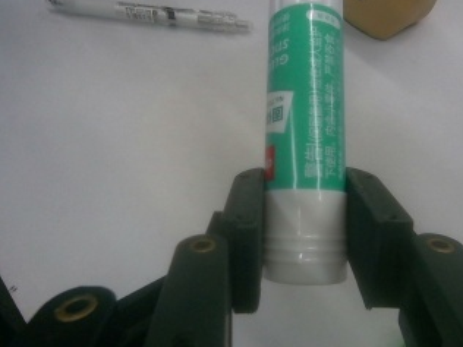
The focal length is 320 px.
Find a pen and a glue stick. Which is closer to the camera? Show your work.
Pen: pixel (217, 25), depth ≈ 22.5 cm
Glue stick: pixel (304, 148), depth ≈ 7.7 cm
Comparison: 7.7 < 22.5
Answer: glue stick
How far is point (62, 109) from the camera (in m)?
0.191
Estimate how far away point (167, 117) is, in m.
0.191
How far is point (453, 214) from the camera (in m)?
0.170
